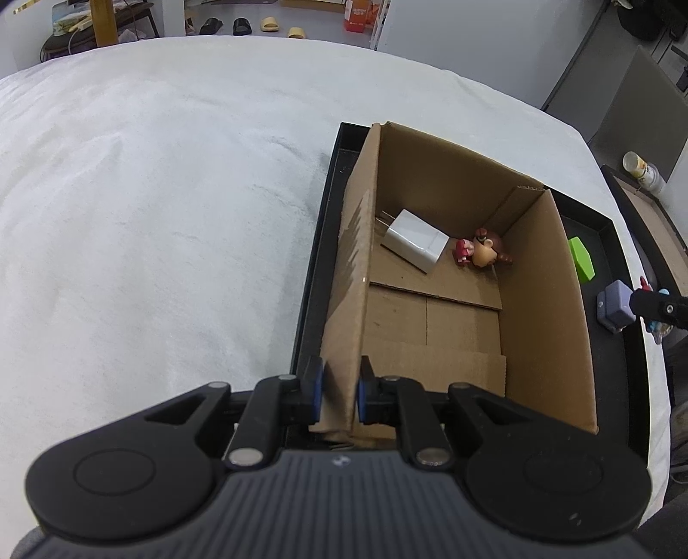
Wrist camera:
Please tell me the depth of the open brown cardboard box as seen from the camera.
Approx. 194 millimeters
Would you mind estimating how wide the white plug-in charger block is?
Approx. 47 millimeters
i need the depth for the small brown-and-red figurine
Approx. 250 millimeters
